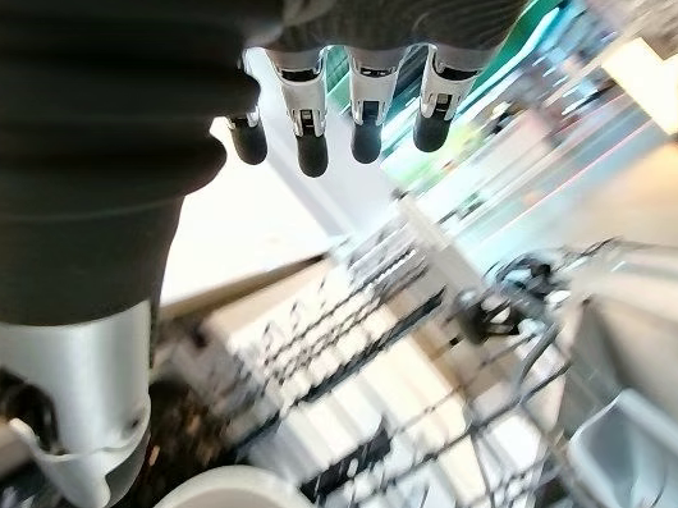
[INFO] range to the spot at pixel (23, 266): 8cm
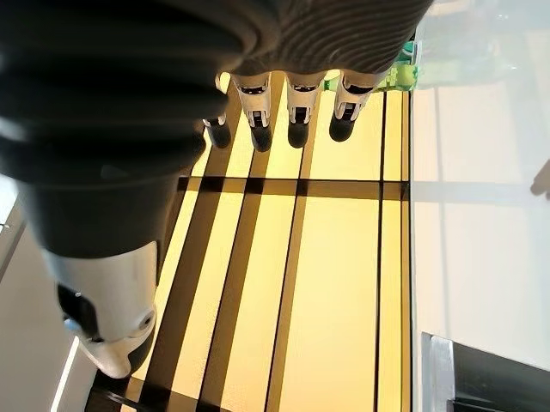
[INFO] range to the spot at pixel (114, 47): 4cm
